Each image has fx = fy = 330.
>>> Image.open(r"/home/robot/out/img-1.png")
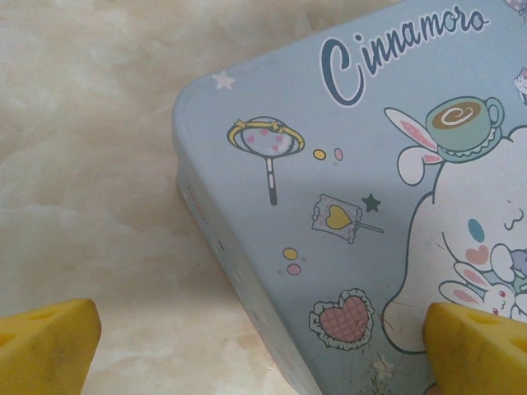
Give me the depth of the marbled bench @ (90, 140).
approx. 15.3 cm
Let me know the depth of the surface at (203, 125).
approx. 9.0 cm
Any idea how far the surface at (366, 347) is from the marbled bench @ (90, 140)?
approx. 14.4 cm
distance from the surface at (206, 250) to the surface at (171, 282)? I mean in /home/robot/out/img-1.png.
approx. 2.1 cm
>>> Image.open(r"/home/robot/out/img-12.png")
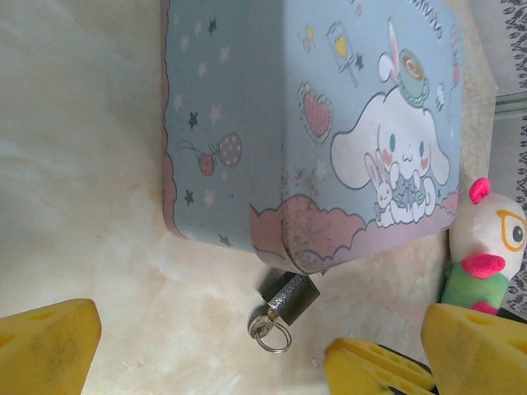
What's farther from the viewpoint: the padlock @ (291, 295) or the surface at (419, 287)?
the surface at (419, 287)
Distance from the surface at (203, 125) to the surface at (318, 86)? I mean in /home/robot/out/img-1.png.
approx. 3.9 cm
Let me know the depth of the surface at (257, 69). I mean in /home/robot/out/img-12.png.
approx. 9.6 cm
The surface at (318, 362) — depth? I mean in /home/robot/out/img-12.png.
approx. 23.7 cm
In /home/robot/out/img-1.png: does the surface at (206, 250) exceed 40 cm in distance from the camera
nope
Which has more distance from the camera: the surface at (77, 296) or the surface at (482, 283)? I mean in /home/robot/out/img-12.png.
the surface at (482, 283)
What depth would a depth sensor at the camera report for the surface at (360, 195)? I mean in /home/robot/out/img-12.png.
approx. 12.1 cm
